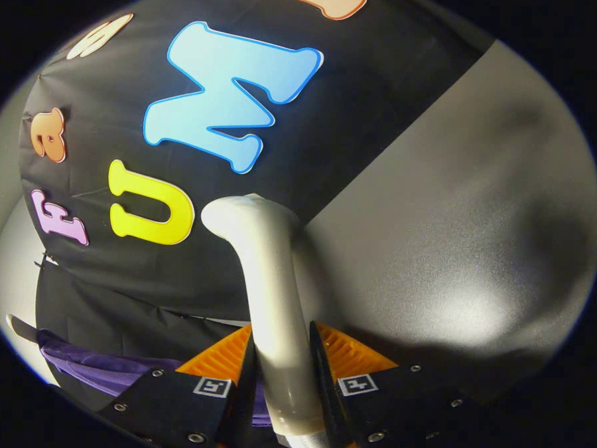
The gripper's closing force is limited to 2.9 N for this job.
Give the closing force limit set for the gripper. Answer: The closing force limit is 2.9 N.
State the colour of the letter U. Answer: The letter U is yellow.
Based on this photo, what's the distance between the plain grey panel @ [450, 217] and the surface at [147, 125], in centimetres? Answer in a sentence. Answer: The distance of the plain grey panel @ [450, 217] from the surface at [147, 125] is about 53.5 centimetres.
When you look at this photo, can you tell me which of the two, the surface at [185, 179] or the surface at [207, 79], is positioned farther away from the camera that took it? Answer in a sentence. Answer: Between the surface at [185, 179] and the surface at [207, 79], the more distant from the lens is the surface at [185, 179].
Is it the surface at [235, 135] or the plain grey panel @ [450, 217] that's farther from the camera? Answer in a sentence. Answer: Of the two, the surface at [235, 135] and the plain grey panel @ [450, 217], the farther is the surface at [235, 135].
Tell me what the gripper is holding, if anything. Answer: The gripper is holding a long, pale object with a rounded, bent end.
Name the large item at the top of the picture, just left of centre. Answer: A cut-out letter M
